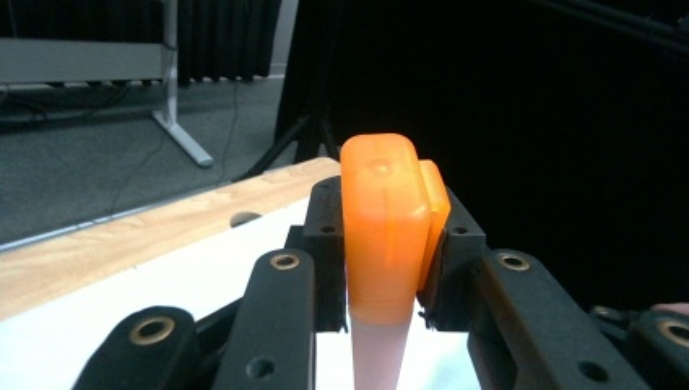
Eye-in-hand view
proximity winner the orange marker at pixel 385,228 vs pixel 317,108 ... orange marker at pixel 385,228
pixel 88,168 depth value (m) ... 1.34
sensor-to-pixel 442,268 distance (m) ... 0.08
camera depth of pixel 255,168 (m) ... 1.48
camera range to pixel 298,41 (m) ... 1.37
